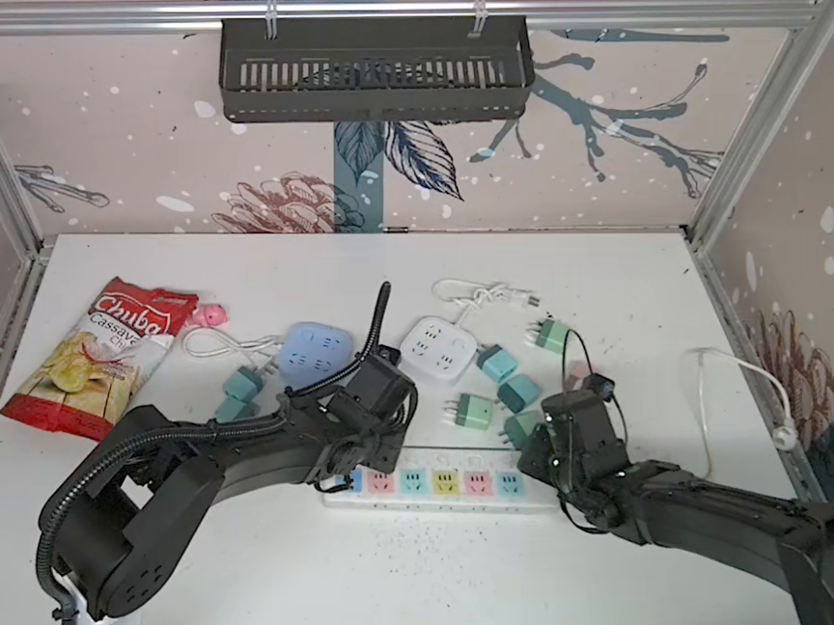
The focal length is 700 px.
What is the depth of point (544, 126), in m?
1.119
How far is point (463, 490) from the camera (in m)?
0.902
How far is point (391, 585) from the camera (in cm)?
86.1
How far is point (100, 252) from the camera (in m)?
1.241
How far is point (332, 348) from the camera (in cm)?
105.7
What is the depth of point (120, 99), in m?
1.073
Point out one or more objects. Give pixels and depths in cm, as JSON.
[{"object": "pink pig toy", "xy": [209, 315], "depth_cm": 110.2}, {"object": "white square socket cable", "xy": [471, 294], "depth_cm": 112.9}]
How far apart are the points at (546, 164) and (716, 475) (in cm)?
53.8
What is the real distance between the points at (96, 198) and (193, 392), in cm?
42.3
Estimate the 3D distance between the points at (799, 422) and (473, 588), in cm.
55.7
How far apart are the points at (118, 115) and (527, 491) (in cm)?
81.4
